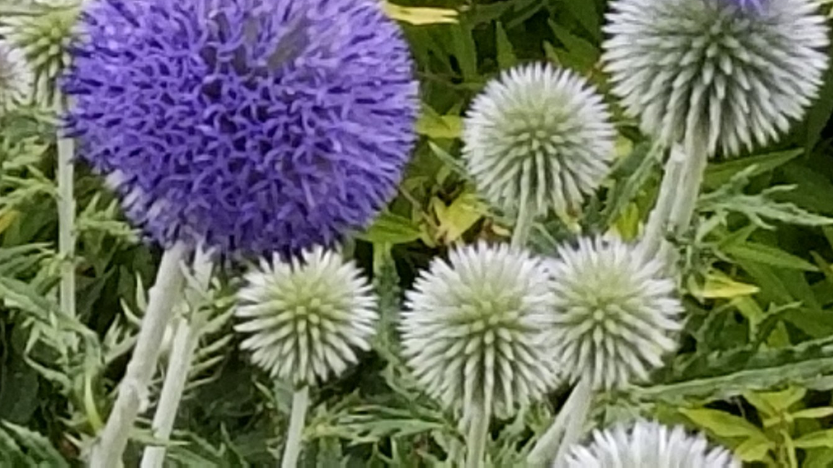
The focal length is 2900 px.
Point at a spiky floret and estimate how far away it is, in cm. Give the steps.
Location: (717, 46)
Edges: (603, 55), (826, 36)
Size in the image = √((826 - 603)² + (55 - 36)²) = 224 px
Physical size ≈ 3.7 cm
Depth = focal length · physical size / size in the image = 2900 · 3.7 / 224 = 47.9 cm
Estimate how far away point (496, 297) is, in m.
0.477
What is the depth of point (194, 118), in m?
0.397
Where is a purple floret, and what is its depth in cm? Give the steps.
Location: (242, 91)
Edges: (83, 17), (403, 168)
Size in the image = √((403 - 83)² + (168 - 17)²) = 354 px
Physical size ≈ 4.9 cm
Depth = focal length · physical size / size in the image = 2900 · 4.9 / 354 = 40.1 cm
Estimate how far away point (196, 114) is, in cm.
39.8
